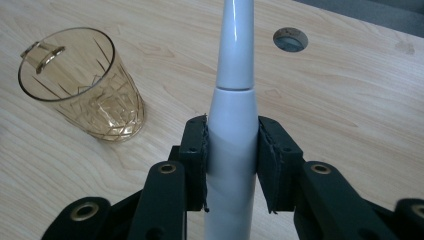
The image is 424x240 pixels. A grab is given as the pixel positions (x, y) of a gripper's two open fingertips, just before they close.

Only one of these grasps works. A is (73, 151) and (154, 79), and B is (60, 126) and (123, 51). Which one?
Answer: B

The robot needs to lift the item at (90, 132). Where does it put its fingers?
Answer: [[41, 113], [126, 54]]

